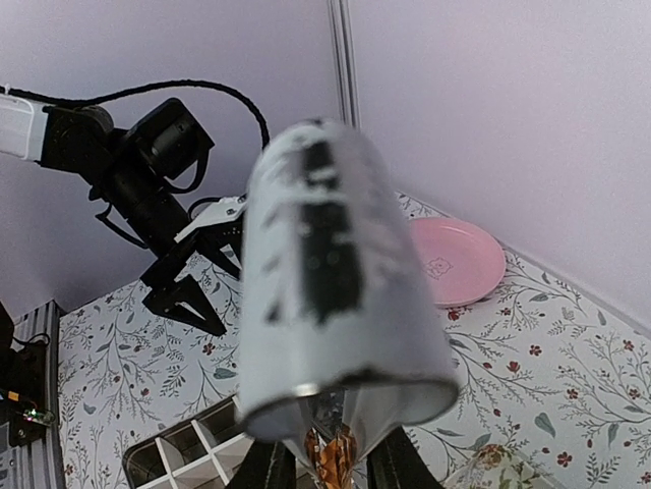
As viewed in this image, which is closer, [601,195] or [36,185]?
[601,195]

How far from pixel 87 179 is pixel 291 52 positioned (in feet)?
1.580

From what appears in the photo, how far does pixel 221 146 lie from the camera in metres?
0.623

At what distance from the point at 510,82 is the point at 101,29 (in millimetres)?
631

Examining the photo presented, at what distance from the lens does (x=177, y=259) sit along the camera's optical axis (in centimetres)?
31.1

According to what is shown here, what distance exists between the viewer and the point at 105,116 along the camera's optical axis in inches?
11.34

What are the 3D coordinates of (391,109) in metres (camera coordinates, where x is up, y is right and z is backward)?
(0.259, 0.126, -0.638)

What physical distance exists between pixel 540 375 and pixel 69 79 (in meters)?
0.784

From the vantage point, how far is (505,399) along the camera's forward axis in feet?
1.028

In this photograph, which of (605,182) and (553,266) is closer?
(605,182)

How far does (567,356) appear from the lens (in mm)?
336

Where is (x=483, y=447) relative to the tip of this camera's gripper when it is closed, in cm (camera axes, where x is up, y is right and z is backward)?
(-14.8, 15.2, -18.0)

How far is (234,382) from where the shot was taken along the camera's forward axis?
1.246 ft

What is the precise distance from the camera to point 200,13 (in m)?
0.482

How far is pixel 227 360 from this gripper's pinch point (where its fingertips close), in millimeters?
351

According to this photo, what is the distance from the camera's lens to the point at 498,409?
0.306 m

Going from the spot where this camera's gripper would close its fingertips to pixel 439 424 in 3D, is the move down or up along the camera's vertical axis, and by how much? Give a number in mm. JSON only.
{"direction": "down", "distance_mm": 132}

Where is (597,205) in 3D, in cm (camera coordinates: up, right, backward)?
(5.0, 36.3, -36.5)

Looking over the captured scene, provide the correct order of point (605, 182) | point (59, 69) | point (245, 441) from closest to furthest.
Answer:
point (245, 441), point (605, 182), point (59, 69)

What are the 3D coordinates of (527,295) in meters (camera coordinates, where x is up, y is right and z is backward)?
(-0.075, 0.280, -0.426)

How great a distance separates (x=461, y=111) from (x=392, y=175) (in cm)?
24.2

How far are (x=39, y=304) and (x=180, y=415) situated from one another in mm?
451

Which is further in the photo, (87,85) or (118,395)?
(87,85)

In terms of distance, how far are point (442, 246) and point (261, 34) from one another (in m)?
0.500

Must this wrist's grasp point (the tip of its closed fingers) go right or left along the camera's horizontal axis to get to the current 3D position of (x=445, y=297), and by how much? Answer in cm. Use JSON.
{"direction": "right", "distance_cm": 15.6}

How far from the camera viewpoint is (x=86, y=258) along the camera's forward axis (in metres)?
0.554

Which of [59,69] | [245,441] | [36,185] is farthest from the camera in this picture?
[36,185]
